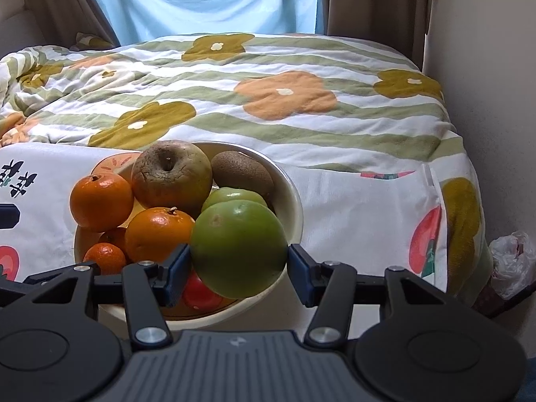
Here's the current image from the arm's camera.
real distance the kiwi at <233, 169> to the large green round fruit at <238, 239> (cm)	14
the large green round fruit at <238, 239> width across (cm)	4
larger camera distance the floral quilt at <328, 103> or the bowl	floral quilt
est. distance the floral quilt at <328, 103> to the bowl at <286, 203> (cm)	58
